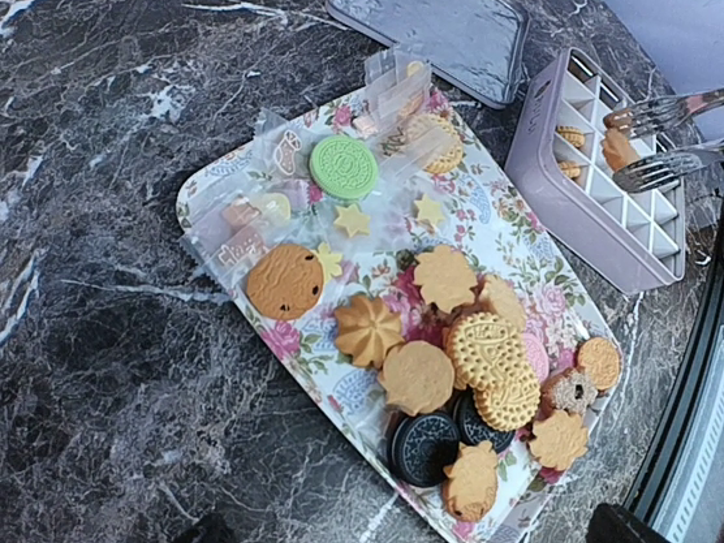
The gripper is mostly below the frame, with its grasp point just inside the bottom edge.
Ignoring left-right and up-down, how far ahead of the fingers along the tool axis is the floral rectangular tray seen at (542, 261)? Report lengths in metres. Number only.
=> 0.259
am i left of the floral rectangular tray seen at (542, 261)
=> yep
